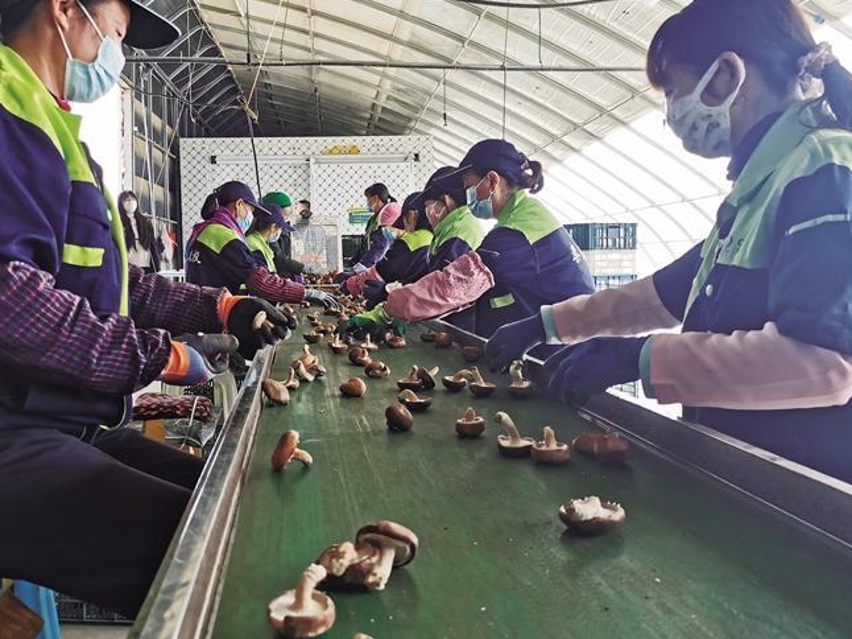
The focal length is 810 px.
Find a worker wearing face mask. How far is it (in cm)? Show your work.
Pixel: (501, 256)
Opposite edges: (375, 328), (541, 167)
Apparent size = sqrt((541 - 375)**2 + (328 - 167)**2) = 231 px
Physical size ~ 58.8 cm
Depth = focal length * physical size / apparent size = 810 * 58.8 / 231 = 206.2 cm
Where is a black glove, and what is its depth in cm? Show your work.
Pixel: (592, 367)
Opposite edges: (549, 384), (646, 341)
Apparent size = sqrt((646 - 549)**2 + (384 - 341)**2) = 106 px
Physical size ~ 14.4 cm
Depth = focal length * physical size / apparent size = 810 * 14.4 / 106 = 110.0 cm
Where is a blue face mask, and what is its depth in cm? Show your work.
Pixel: (94, 71)
Opposite edges: (83, 102), (102, 32)
Apparent size = sqrt((102 - 83)**2 + (102 - 32)**2) = 73 px
Physical size ~ 10.6 cm
Depth = focal length * physical size / apparent size = 810 * 10.6 / 73 = 117.6 cm
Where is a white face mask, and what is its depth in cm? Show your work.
Pixel: (704, 118)
Opposite edges: (693, 152), (728, 54)
Apparent size = sqrt((728 - 693)**2 + (152 - 54)**2) = 104 px
Physical size ~ 14.6 cm
Depth = focal length * physical size / apparent size = 810 * 14.6 / 104 = 113.7 cm
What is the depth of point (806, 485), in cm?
82.6
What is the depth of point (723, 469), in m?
0.937
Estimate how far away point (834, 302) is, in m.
0.853
